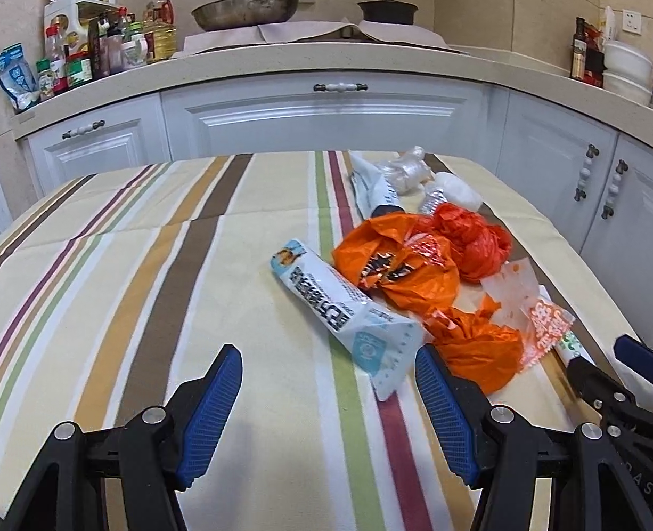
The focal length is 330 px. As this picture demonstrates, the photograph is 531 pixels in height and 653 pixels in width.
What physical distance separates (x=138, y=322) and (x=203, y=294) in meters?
0.053

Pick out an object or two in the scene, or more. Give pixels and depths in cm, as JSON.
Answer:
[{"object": "pan", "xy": [244, 15], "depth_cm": 64.4}, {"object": "black pot", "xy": [388, 9], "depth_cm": 74.3}, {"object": "striped tablecloth", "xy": [127, 297], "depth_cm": 22.1}, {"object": "red bag", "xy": [473, 239], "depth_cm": 21.6}, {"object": "plastic bottle", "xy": [403, 175], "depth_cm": 34.0}]

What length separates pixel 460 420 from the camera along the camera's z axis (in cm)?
7.3

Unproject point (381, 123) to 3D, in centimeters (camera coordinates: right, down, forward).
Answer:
(12.6, -33.1, 71.0)

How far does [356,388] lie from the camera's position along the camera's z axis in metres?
0.164

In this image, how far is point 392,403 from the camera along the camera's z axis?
15.6cm

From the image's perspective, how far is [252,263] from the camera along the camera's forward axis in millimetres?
256

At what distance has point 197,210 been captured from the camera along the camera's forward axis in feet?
1.095

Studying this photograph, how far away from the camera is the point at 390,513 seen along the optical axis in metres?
0.110

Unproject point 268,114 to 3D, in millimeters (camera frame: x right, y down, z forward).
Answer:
(-127, -328, 655)

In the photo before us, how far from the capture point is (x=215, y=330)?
0.198m

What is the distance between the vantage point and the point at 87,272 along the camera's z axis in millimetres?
248

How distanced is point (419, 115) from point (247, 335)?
0.714 metres

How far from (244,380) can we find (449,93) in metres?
0.789

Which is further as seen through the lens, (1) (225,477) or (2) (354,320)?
(2) (354,320)

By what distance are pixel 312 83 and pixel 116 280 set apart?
22.78 inches

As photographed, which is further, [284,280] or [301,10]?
[301,10]

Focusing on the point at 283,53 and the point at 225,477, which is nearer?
the point at 225,477
